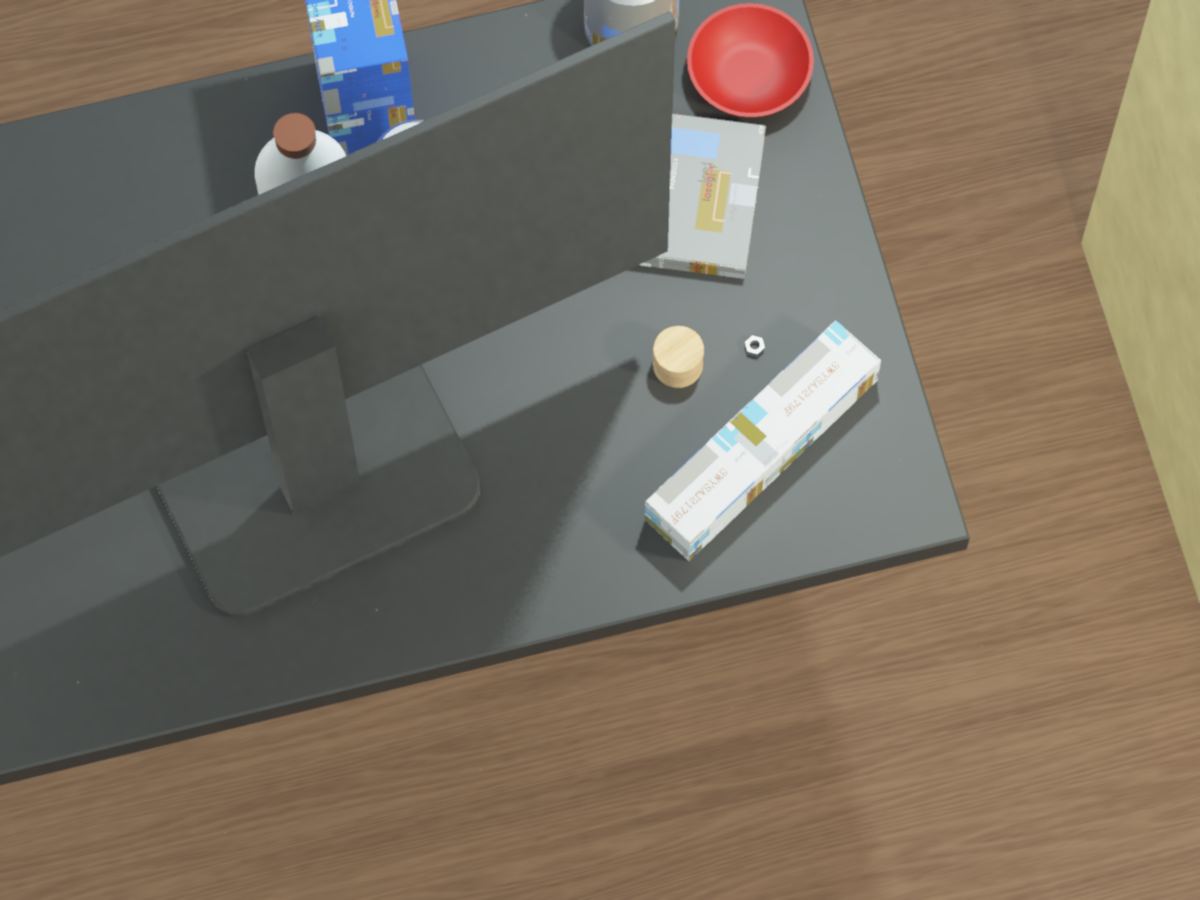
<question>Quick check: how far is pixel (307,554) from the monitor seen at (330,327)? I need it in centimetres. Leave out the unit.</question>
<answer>26</answer>
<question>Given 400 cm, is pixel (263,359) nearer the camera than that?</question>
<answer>Yes</answer>
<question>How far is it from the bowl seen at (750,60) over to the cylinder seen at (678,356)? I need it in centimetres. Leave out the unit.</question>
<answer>27</answer>
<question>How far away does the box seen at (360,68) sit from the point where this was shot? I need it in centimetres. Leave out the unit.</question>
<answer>273</answer>
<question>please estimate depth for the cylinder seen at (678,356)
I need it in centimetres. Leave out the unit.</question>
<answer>280</answer>
